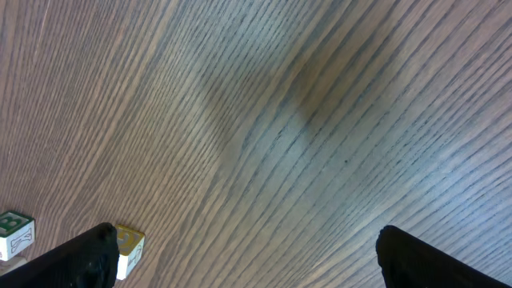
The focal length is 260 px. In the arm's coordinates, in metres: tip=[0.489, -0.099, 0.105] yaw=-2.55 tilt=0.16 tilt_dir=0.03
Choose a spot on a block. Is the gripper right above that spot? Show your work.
Block: pixel (17, 223)
Spot straight below the gripper: (273, 140)
Error right in the picture ~ -0.253 m
Error up in the picture ~ -0.099 m
Picture right, in the arm's axes = (cos(yaw), sin(yaw)) = (cos(-2.55), sin(-2.55)) = (-0.830, -0.558)
Picture up, in the arm's axes = (-sin(yaw), cos(yaw)) = (0.558, -0.830)
Move = error right * picture right + error up * picture up = -0.253 * (-0.830, -0.558) + (-0.099) * (0.558, -0.830) = (0.155, 0.223) m
Target = tip + move = (0.489, -0.099) + (0.155, 0.223) = (0.644, 0.124) m
Length of the move = sqrt(0.155**2 + 0.223**2) = 0.272 m
Lined up (within 0.02 m)? 0.272 >= 0.02, so no
